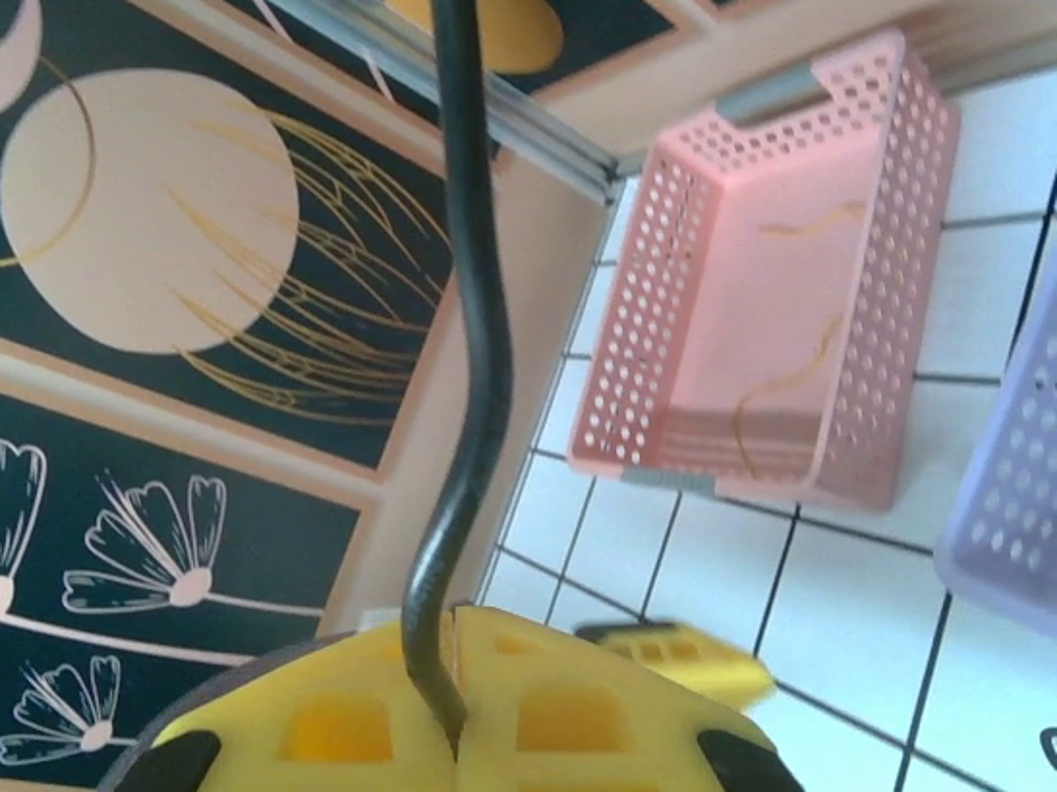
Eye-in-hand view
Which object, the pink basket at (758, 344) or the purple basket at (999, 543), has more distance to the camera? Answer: The pink basket
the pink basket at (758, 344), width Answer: 8.6 inches
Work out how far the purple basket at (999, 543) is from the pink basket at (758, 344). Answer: 9.4 inches
